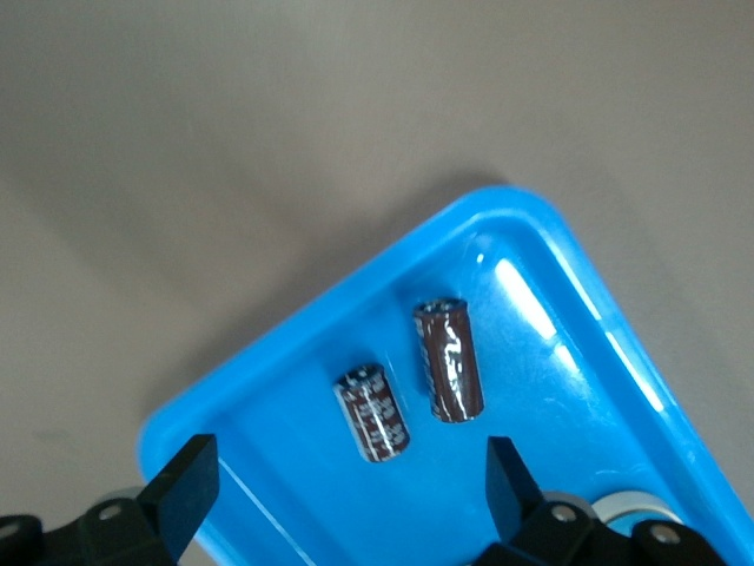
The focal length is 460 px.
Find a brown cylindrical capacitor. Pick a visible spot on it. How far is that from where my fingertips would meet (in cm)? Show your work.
Where the fingertips would meet: at (352, 460), depth ≈ 16.4 cm
Brown cylindrical capacitor: at (443, 327), depth ≈ 22.9 cm
Forward = object depth - fingertip depth = 22.9 - 16.4 = 6.5 cm
Right of the fingertips ≈ 4.2 cm
Down from the fingertips ≈ -4.3 cm
Straight-line distance = √(forward² + right² + down²) = √(6.5² + 4.2² + (-4.3)²) = 8.9 cm
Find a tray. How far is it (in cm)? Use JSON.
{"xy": [597, 427], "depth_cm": 26.9}
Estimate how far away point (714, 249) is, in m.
0.247
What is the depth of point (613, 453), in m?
0.272
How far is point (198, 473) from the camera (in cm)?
13.5
